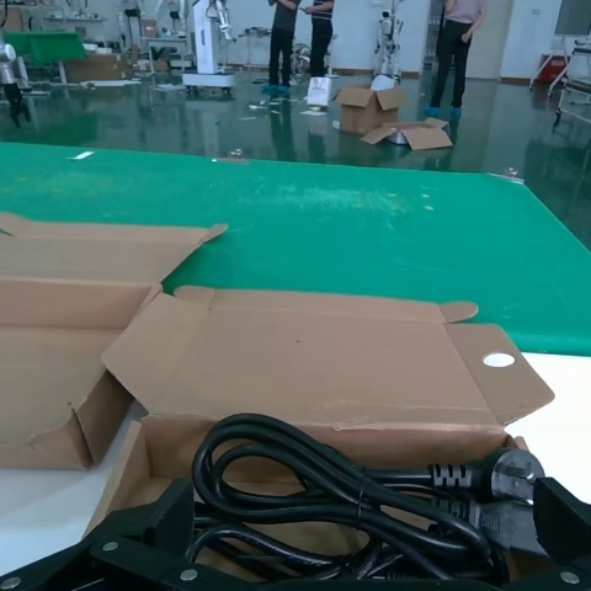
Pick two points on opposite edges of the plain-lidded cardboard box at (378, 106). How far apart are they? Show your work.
Physical size ≈ 49.9 cm
Endpoints: (342, 113), (404, 102)
Size in pixels = √((404 − 342)² + (113 − 102)²) = 63 px
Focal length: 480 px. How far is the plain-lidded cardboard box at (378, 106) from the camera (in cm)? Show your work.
Depth = focal length × physical size ÷ size in pixels = 480 × 49.9 ÷ 63 = 380.2 cm
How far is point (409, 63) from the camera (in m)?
6.372
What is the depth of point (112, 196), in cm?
76.0
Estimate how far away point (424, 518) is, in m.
0.275
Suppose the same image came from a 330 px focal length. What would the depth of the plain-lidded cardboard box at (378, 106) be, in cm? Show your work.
Depth = focal length × physical size ÷ size in pixels = 330 × 49.9 ÷ 63 = 261.4 cm
